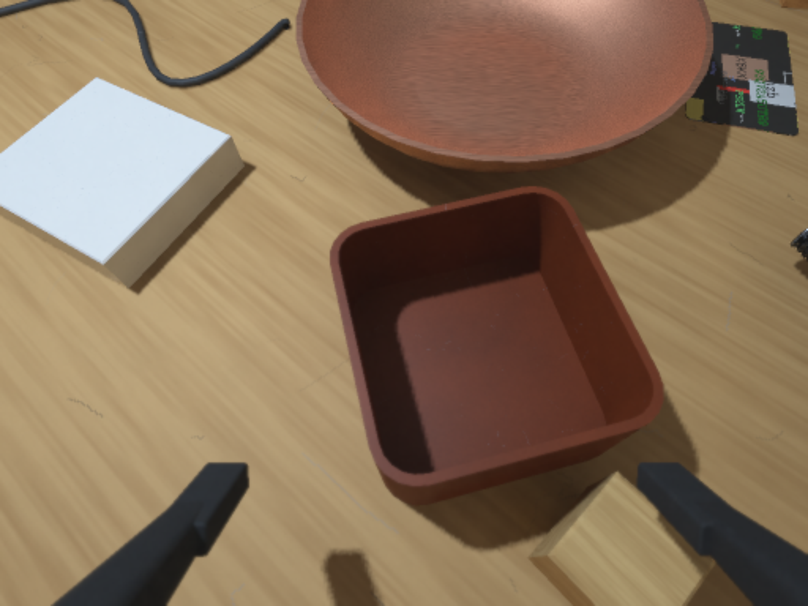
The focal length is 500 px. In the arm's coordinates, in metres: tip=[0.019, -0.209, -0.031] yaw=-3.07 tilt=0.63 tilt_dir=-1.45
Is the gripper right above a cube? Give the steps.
Cube: at (619, 551)
Going straight down, the gripper lands at: (441, 480)
Gap right in the image ≈ 0.048 m
Gap up in the image ≈ -0.016 m
Image right, in the arm's axes = (cos(yaw), sin(yaw)) = (cos(-3.07), sin(-3.07)) = (-0.997, -0.072)
Image up, in the arm's axes = (-sin(yaw), cos(yaw)) = (0.072, -0.997)
Move = gap right × image right + gap up × image up = 0.048 × (-0.997, -0.072) + (-0.016) × (0.072, -0.997) = (-0.049, 0.012) m
New position = tip + move = (0.019, -0.209) + (-0.049, 0.012) = (-0.030, -0.197) m
Distance to move = √((-0.049)² + 0.012²) = 0.050 m
Lined up (within 0.02 m)? 0.050 ≥ 0.02, so no
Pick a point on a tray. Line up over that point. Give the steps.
Tray: at (486, 344)
Going straight down, the gripper lands at: (441, 480)
Gap right in the image ≈ 0.021 m
Gap up in the image ≈ 0.058 m
Image right, in the arm's axes = (cos(yaw), sin(yaw)) = (cos(-3.07), sin(-3.07)) = (-0.997, -0.072)
Image up, in the arm's axes = (-sin(yaw), cos(yaw)) = (0.072, -0.997)
Move = gap right × image right + gap up × image up = 0.021 × (-0.997, -0.072) + 0.058 × (0.072, -0.997) = (-0.017, -0.059) m
New position = tip + move = (0.019, -0.209) + (-0.017, -0.059) = (0.002, -0.268) m
Distance to move = √((-0.017)² + (-0.059)²) = 0.061 m
Lined up before the move (within 0.02 m)? 0.061 ≥ 0.02, so no
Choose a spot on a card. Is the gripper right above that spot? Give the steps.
Card: at (747, 82)
Going straight down, the gripper lands at: (441, 480)
Gap right in the image ≈ 0.173 m
Gap up in the image ≈ 0.209 m
Image right, in the arm's axes = (cos(yaw), sin(yaw)) = (cos(-3.07), sin(-3.07)) = (-0.997, -0.072)
Image up, in the arm's axes = (-sin(yaw), cos(yaw)) = (0.072, -0.997)
Move = gap right × image right + gap up × image up = 0.173 × (-0.997, -0.072) + 0.209 × (0.072, -0.997) = (-0.157, -0.221) m
New position = tip + move = (0.019, -0.209) + (-0.157, -0.221) = (-0.138, -0.430) m
Distance to move = √((-0.157)² + (-0.221)²) = 0.271 m
Lined up (within 0.02 m)? 0.271 ≥ 0.02, so no
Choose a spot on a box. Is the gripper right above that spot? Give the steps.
Box: at (114, 179)
Going straight down, the gripper lands at: (441, 480)
Gap right in the image ≈ -0.141 m
Gap up in the image ≈ 0.132 m
Image right, in the arm's axes = (cos(yaw), sin(yaw)) = (cos(-3.07), sin(-3.07)) = (-0.997, -0.072)
Image up, in the arm's axes = (-sin(yaw), cos(yaw)) = (0.072, -0.997)
Move = gap right × image right + gap up × image up = -0.141 × (-0.997, -0.072) + 0.132 × (0.072, -0.997) = (0.150, -0.121) m
New position = tip + move = (0.019, -0.209) + (0.150, -0.121) = (0.169, -0.330) m
Distance to move = √(0.150² + (-0.121)²) = 0.193 m
Lined up (within 0.02 m)? 0.193 ≥ 0.02, so no
